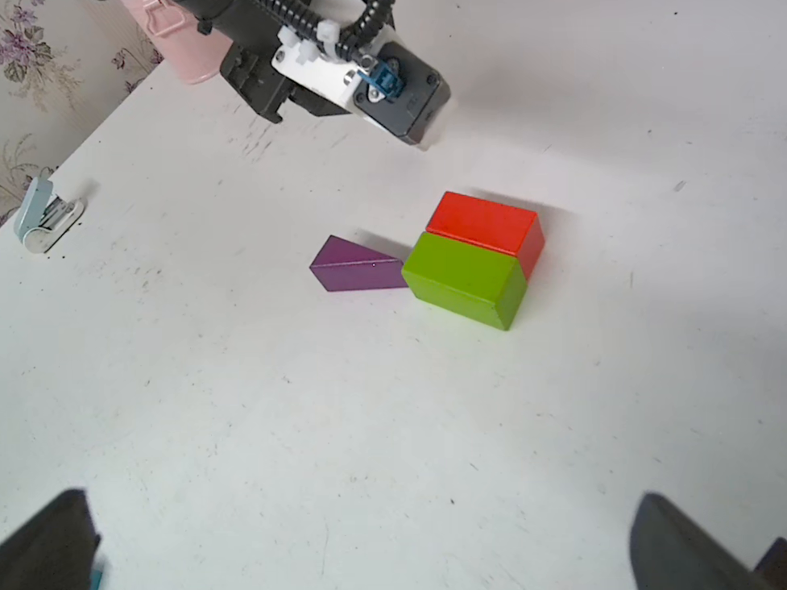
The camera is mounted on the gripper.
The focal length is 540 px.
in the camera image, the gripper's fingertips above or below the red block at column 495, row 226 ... below
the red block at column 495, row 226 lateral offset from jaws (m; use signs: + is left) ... -0.08
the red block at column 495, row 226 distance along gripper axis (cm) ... 21
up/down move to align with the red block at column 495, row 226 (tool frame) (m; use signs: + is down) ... 0.06
